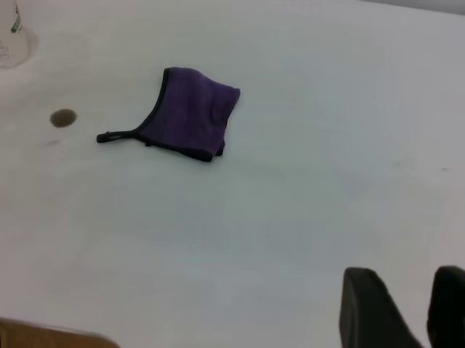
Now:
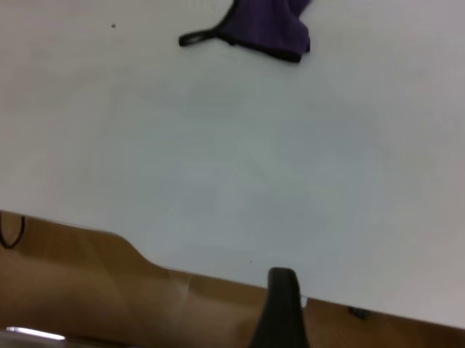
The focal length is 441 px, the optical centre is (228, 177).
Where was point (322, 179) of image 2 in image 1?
[316, 265]
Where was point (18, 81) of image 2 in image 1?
[11, 183]
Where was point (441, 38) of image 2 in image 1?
[412, 133]
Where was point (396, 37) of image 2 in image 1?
[370, 133]
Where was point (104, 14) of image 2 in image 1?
[99, 122]
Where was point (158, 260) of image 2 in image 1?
out of view
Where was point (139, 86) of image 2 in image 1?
[130, 183]
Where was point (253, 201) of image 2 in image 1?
[248, 291]
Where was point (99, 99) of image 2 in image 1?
[90, 197]
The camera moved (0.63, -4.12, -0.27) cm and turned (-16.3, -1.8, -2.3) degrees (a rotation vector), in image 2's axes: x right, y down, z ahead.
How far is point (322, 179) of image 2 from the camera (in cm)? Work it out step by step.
In image 1: (316, 265)
Lens distortion: small
Corrected for the turn = (316, 265) rotated by (16.3, 1.8, 2.3) degrees = (328, 142)
Shift in y = 142 - 179 = -37 px
Pixels from centre = 142 - 177 = -35 px
Depth = (focal length * move down - pixels from centre * move ahead) / shift = (441 * (-4.12) - (-35) * (-0.27)) / (-37) = (-1816.92 - 9.45) / (-37) = -1826.37 / (-37) = 49.4 cm
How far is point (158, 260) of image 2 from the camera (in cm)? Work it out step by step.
In image 1: out of view, so can't triangulate
Depth ~ 46.9 cm
